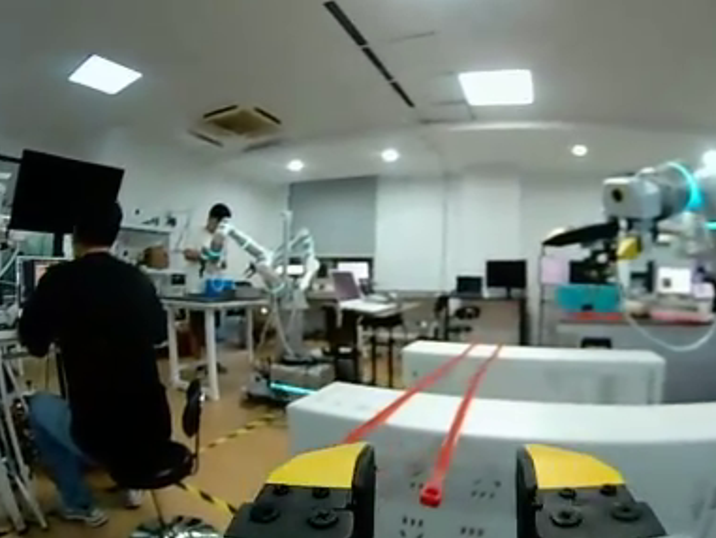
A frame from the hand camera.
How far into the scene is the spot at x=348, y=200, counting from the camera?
574 centimeters
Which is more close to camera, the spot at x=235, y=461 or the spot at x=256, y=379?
the spot at x=235, y=461
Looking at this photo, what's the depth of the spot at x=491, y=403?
22 centimeters
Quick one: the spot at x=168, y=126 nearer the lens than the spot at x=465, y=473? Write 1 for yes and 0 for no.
0
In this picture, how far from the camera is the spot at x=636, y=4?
160 centimeters
